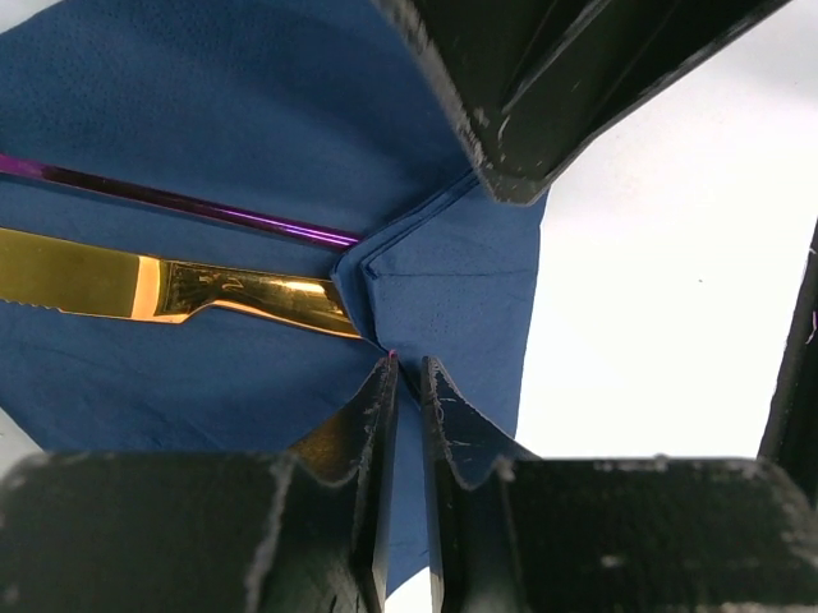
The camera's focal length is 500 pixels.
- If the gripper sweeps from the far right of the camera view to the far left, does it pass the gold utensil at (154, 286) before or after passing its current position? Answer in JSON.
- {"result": "after"}
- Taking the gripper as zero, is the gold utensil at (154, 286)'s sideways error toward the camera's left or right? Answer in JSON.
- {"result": "left"}
